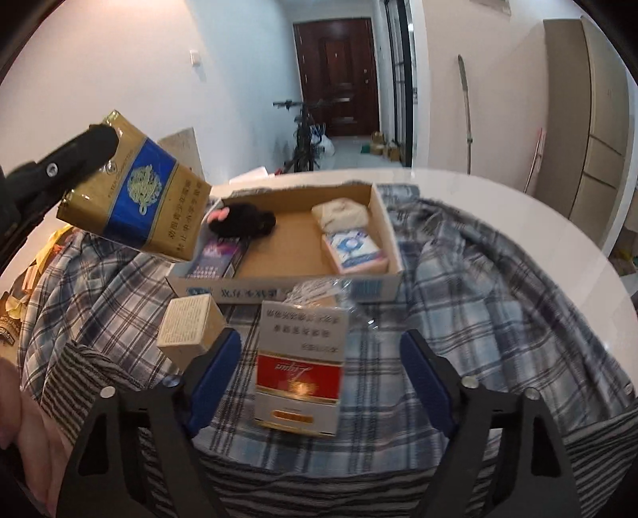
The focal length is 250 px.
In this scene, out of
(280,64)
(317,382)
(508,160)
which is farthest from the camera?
(280,64)

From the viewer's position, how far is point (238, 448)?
135 mm

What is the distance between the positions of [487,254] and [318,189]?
0.804ft

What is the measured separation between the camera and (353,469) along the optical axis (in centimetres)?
11.9

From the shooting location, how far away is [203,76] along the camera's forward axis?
961 mm

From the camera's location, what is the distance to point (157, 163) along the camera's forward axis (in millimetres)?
102

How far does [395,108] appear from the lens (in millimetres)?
2411

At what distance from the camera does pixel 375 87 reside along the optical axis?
303.8 centimetres

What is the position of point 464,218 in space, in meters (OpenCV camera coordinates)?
(0.191, -0.061, 0.275)

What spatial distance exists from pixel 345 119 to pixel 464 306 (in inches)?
161.04

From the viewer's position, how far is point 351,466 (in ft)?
0.399

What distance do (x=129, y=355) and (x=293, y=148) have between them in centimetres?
313.7

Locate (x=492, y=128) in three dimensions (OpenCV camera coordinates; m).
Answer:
(1.089, -0.859, 1.062)

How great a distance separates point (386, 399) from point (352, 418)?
1.15 inches

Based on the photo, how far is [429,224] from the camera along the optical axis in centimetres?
30.6

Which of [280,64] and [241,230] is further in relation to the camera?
[280,64]

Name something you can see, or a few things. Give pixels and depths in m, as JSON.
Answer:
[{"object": "red-and-white pack", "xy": [299, 382], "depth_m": 0.138}, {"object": "pink bow", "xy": [218, 215], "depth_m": 0.288}, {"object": "cardboard tray", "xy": [393, 255], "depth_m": 0.226}, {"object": "gold pack", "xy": [132, 191], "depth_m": 0.090}]

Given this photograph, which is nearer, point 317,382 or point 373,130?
point 317,382
